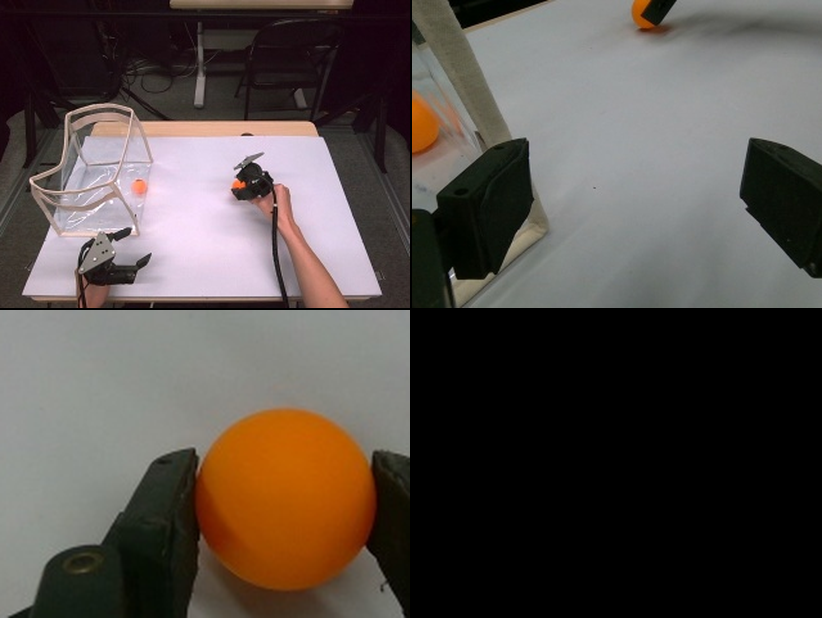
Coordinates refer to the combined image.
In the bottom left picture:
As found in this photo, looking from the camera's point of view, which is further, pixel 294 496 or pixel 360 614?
pixel 360 614

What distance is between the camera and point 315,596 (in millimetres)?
117

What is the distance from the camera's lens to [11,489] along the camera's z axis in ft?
0.414

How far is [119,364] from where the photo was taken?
0.450 ft

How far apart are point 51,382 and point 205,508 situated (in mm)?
74

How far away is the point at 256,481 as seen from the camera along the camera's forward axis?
3.08 inches

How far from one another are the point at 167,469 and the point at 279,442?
0.024 metres

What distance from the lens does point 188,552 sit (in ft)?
0.280

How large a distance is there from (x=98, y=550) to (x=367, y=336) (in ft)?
0.363

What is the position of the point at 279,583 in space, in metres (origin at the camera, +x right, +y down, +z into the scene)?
(0.014, 0.022, 0.082)

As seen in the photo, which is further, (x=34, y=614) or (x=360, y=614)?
(x=360, y=614)

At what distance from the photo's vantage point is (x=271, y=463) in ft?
0.257

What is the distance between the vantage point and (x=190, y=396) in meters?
0.134

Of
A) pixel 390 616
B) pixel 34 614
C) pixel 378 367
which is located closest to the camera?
pixel 34 614

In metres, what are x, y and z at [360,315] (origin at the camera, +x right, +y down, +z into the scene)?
(0.051, -0.049, 0.143)

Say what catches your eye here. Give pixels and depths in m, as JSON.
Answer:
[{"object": "orange ball", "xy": [286, 498], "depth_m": 0.077}]

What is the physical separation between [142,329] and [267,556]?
0.090 m

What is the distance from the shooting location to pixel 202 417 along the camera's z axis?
0.132m
